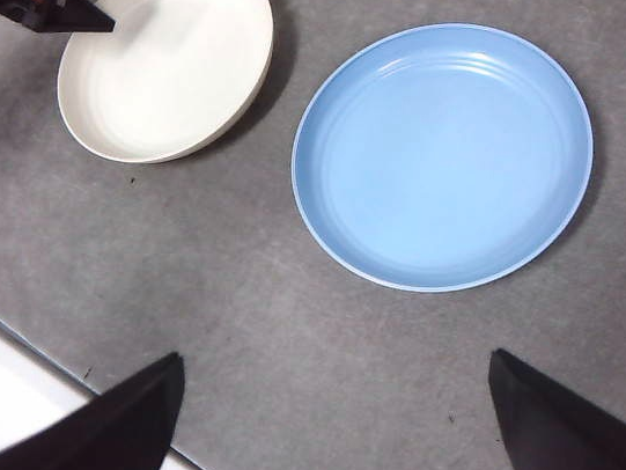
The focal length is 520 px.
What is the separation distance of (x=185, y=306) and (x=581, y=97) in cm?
30.8

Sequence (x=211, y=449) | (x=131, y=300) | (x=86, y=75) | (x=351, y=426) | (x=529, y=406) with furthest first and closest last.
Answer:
(x=86, y=75) → (x=131, y=300) → (x=211, y=449) → (x=351, y=426) → (x=529, y=406)

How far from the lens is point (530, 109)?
35.9cm

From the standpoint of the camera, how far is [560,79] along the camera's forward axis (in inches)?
13.43

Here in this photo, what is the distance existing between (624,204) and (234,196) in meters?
0.28

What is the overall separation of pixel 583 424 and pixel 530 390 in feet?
0.05

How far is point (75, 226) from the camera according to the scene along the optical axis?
0.45 meters

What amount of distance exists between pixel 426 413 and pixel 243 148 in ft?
0.80

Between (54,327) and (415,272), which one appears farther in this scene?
(54,327)

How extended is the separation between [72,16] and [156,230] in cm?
19.1

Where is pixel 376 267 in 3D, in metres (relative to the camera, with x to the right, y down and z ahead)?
(0.043, 0.022, 0.350)

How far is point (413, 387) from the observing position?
0.33 m

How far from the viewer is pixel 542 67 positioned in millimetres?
351

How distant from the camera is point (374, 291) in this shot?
35.6 centimetres

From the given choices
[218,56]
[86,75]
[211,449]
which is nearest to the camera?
[211,449]

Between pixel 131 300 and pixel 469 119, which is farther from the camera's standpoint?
pixel 131 300

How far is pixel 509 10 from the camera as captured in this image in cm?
39.8

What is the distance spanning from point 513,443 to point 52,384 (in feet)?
1.26

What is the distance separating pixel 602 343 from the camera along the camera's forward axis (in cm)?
30.5

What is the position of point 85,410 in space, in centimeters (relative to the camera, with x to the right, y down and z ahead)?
(-4.1, 3.1, 9.5)

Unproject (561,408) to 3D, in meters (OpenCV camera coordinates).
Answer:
(0.044, 0.030, 0.090)

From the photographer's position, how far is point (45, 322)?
424 millimetres

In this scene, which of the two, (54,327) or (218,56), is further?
(218,56)
